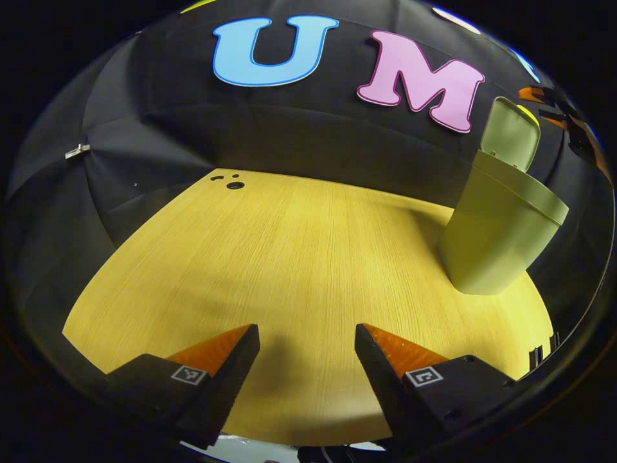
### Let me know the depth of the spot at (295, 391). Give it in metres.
0.167

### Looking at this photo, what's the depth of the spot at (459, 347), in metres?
0.212

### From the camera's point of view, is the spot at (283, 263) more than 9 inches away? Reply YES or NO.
YES

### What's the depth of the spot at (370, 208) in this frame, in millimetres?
554

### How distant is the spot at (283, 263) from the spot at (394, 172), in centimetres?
46.8

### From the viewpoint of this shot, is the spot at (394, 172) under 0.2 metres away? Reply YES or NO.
NO

